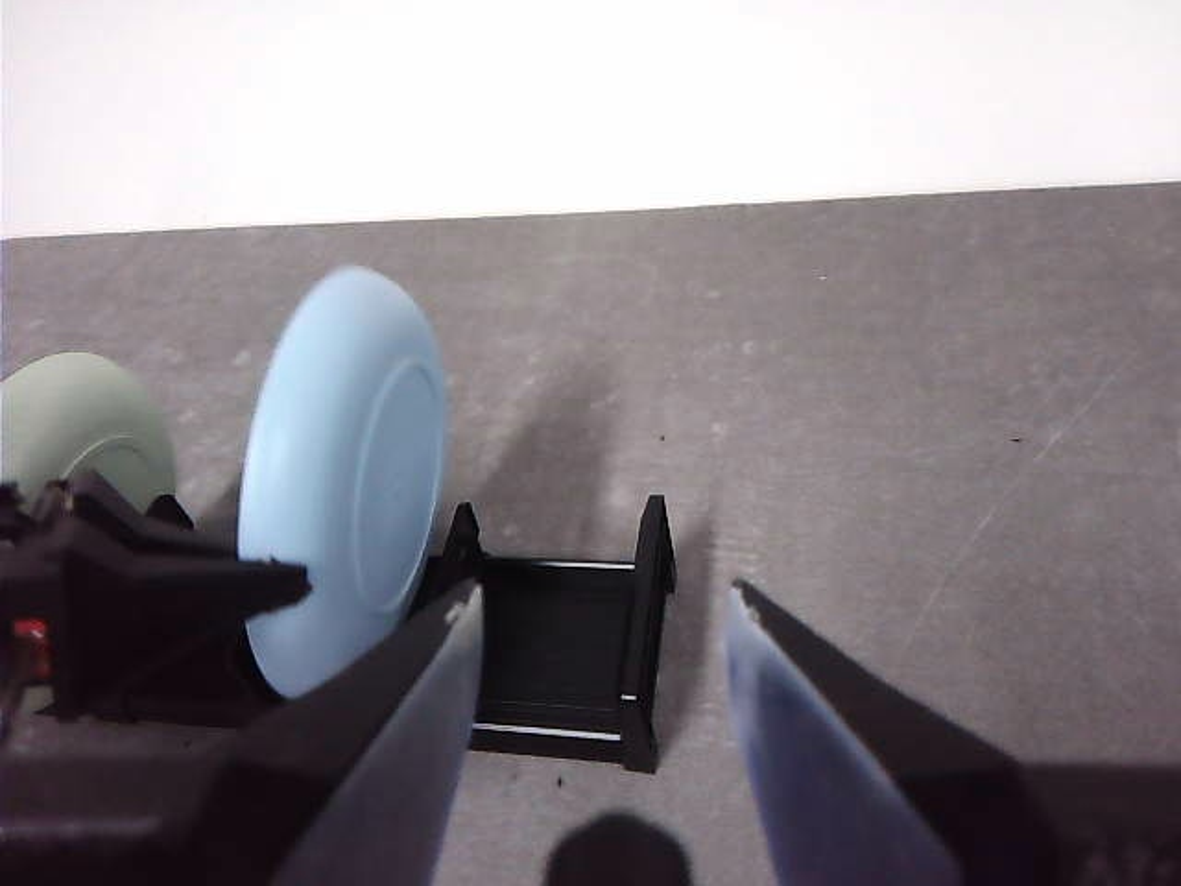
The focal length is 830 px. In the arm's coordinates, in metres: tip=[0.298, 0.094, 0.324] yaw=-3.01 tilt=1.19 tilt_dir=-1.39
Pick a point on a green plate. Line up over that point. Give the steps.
Green plate: pixel (83, 425)
Where the gripper would land: below the image
Gap right in the image ≈ -0.277 m
Gap up in the image ≈ 0.227 m
Image right, in the arm's axes = (cos(yaw), sin(yaw)) = (cos(-3.01), sin(-3.01)) = (-0.991, -0.131)
Image up, in the arm's axes = (-sin(yaw), cos(yaw)) = (0.131, -0.991)
Move = gap right · image right + gap up · image up = -0.277 · (-0.991, -0.131) + 0.227 · (0.131, -0.991) = (0.304, -0.189) m
Target = tip + move = (0.298, 0.094) + (0.304, -0.189) = (0.602, -0.095) m
Distance to move = √(0.304² + (-0.189)²) = 0.358 m
Already lined up (within 0.02 m)? 0.358 ≥ 0.02, so no
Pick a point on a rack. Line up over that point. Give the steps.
Rack: pixel (563, 654)
Where the gripper would land: below the image
Gap right in the image ≈ -0.056 m
Gap up in the image ≈ 0.179 m
Image right, in the arm's axes = (cos(yaw), sin(yaw)) = (cos(-3.01), sin(-3.01)) = (-0.991, -0.131)
Image up, in the arm's axes = (-sin(yaw), cos(yaw)) = (0.131, -0.991)
Move = gap right · image right + gap up · image up = -0.056 · (-0.991, -0.131) + 0.179 · (0.131, -0.991) = (0.079, -0.170) m
Target = tip + move = (0.298, 0.094) + (0.079, -0.170) = (0.377, -0.076) m
Distance to move = √(0.079² + (-0.170)²) = 0.187 m
Already lined up (within 0.02 m)? 0.187 ≥ 0.02, so no
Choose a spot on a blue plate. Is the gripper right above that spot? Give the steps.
Blue plate: pixel (353, 471)
Where the gripper would land: below the image
Gap right in the image ≈ -0.115 m
Gap up in the image ≈ 0.154 m
Image right, in the arm's axes = (cos(yaw), sin(yaw)) = (cos(-3.01), sin(-3.01)) = (-0.991, -0.131)
Image up, in the arm's axes = (-sin(yaw), cos(yaw)) = (0.131, -0.991)
Move = gap right · image right + gap up · image up = -0.115 · (-0.991, -0.131) + 0.154 · (0.131, -0.991) = (0.134, -0.138) m
Target = tip + move = (0.298, 0.094) + (0.134, -0.138) = (0.432, -0.044) m
Distance to move = √(0.134² + (-0.138)²) = 0.192 m
Lined up (within 0.02 m)? 0.192 ≥ 0.02, so no
